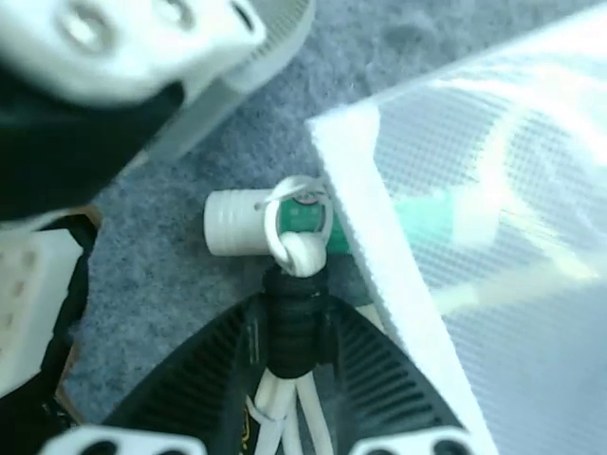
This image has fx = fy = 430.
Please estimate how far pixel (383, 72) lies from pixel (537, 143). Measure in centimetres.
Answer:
roughly 5.0 cm
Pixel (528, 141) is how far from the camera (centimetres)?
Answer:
roughly 12.7 cm
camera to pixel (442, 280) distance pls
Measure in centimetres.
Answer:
roughly 13.1 cm
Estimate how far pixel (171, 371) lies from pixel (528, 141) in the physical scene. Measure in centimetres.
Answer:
roughly 11.5 cm
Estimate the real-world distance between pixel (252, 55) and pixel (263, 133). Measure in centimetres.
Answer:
roughly 6.5 cm
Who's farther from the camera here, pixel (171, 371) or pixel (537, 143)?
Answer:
pixel (537, 143)
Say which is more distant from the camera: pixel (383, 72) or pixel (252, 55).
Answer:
pixel (383, 72)
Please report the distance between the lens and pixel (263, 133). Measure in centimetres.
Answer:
roughly 13.5 cm
